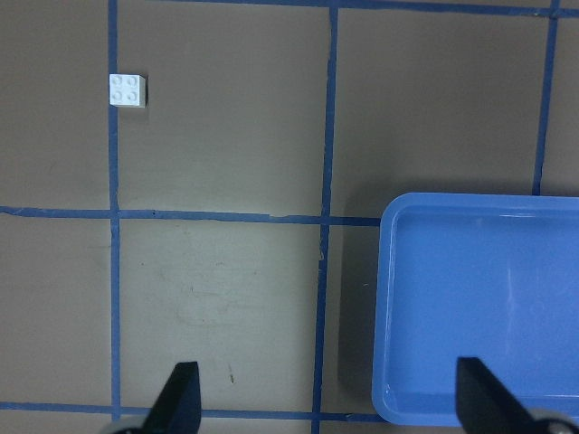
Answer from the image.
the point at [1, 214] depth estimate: 48cm.
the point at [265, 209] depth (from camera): 48cm.
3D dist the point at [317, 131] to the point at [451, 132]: 15cm.
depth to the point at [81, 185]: 47cm.
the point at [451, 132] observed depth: 47cm.
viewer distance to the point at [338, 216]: 48cm.
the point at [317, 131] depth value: 47cm.
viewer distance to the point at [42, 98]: 46cm.
